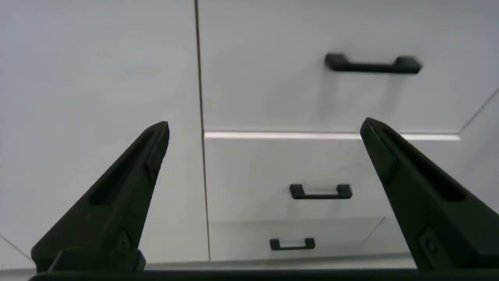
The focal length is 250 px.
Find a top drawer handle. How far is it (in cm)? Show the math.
Location: (373, 67)
Edge pixels: (324, 62), (422, 65)
Apparent size = √((422 - 324)² + (65 - 62)²) = 98 px
Physical size ≈ 11.6 cm
Depth = focal length · physical size / apparent size = 250 · 11.6 / 98 = 29.6 cm
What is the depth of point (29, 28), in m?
0.236
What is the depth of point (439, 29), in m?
0.278
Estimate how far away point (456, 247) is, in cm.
6.9
